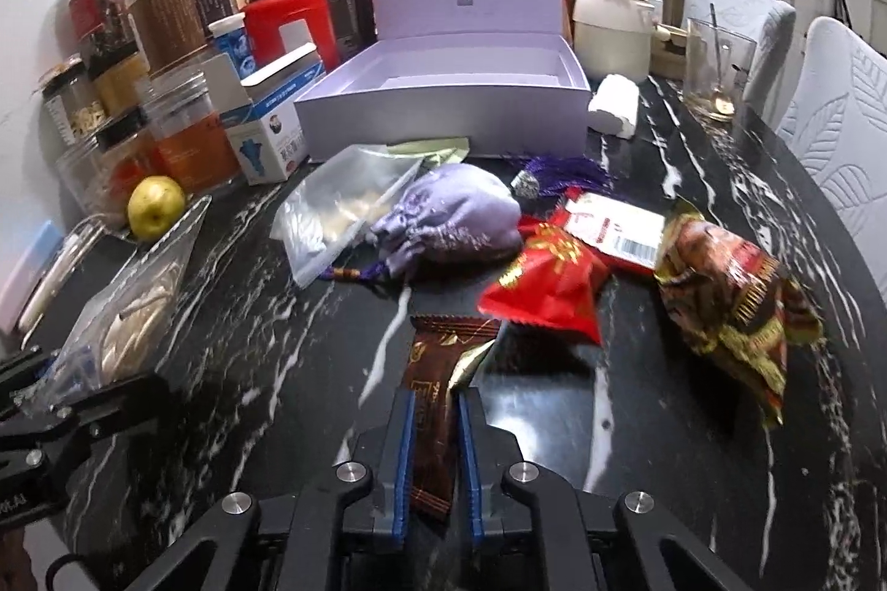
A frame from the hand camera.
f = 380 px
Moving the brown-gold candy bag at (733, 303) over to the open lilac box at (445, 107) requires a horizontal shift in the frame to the left.
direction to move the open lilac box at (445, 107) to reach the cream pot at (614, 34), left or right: right
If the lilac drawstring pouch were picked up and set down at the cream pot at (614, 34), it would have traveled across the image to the right.
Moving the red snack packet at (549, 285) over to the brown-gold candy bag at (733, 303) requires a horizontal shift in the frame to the right.
